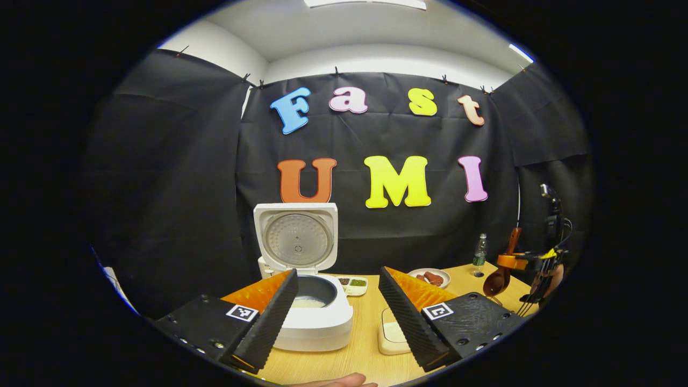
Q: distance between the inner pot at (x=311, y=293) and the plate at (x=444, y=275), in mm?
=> Approx. 524 mm.
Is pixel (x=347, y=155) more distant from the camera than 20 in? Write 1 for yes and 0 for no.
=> 1
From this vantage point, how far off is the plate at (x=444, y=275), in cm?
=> Approx. 54.3 cm.
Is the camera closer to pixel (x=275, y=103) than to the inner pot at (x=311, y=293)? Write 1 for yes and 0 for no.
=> 0
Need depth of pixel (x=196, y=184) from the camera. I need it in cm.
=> Approx. 56.7 cm.
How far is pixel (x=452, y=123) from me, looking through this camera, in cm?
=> Approx. 72.5 cm.
